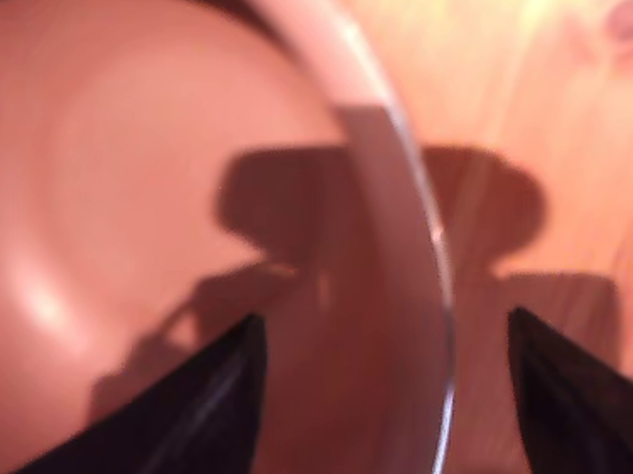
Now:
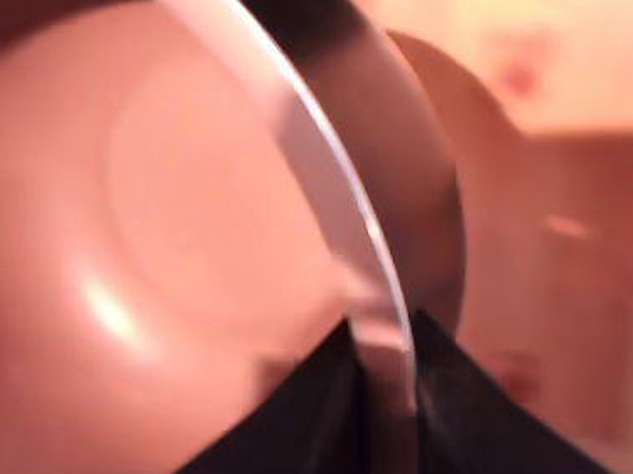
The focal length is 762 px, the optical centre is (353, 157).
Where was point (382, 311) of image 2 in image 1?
moved
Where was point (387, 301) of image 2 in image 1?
moved
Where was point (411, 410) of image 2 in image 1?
on the gripper
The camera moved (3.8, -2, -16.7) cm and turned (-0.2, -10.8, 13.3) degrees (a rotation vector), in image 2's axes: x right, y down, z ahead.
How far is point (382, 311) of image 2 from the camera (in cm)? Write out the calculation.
Same point in image 1: it moved, so can't triangulate
Estimated depth: about 11.1 cm
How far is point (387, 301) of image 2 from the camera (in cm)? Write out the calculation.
Same point in image 1: it moved, so can't triangulate
Estimated depth: about 11.0 cm
